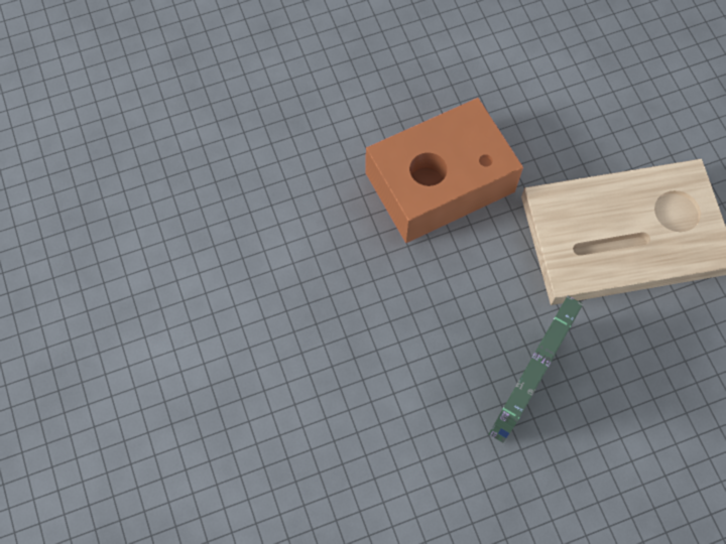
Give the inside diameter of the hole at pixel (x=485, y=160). 0.9 centimetres
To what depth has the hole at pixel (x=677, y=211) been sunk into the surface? 0.5 centimetres
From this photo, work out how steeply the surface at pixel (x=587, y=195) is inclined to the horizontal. 0°
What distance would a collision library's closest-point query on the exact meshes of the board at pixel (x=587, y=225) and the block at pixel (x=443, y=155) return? 0.5 centimetres
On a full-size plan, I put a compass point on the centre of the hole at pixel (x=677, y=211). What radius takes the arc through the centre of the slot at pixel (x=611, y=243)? 5.1 centimetres
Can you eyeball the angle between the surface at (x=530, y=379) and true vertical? 90°
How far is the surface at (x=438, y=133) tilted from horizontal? 0°
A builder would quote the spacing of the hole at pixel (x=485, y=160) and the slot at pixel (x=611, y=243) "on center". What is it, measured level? 9.5 centimetres
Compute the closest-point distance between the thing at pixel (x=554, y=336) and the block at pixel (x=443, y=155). 9.3 centimetres
